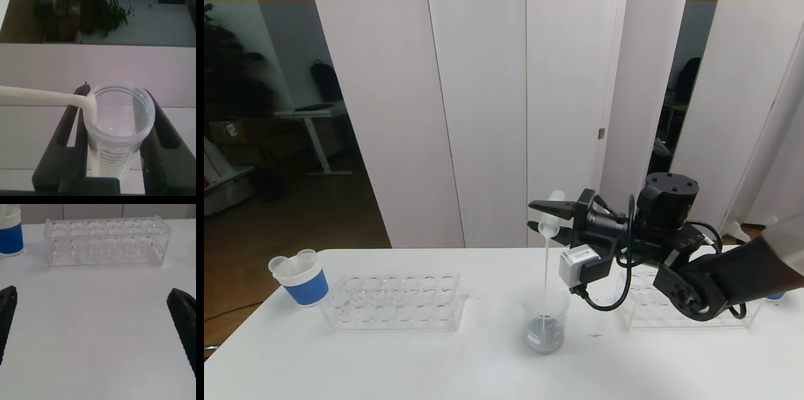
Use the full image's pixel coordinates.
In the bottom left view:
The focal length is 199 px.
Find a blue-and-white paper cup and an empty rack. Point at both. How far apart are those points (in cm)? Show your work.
Blue-and-white paper cup: pixel (7, 231), depth ~ 40.9 cm
Empty rack: pixel (106, 241), depth ~ 38.3 cm
Offset in the image plane ~ 20.4 cm
Depth offset = 40.9 - 38.3 = 2.6 cm
Total distance = sqrt(offset in the image plane**2 + depth offset**2) = sqrt(20.4**2 + 2.6**2) = 20.6 cm
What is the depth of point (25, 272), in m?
0.402
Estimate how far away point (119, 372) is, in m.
0.239
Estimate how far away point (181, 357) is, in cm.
24.9
